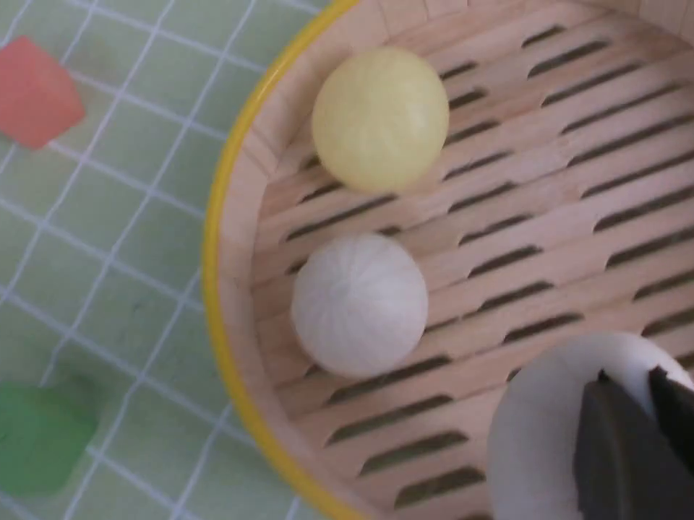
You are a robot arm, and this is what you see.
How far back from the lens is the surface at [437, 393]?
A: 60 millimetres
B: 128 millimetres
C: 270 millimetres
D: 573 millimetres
C: 270 millimetres
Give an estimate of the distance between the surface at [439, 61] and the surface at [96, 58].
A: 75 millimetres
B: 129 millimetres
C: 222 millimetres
C: 222 millimetres
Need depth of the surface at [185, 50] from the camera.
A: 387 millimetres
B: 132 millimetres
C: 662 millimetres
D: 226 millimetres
A: 387 millimetres
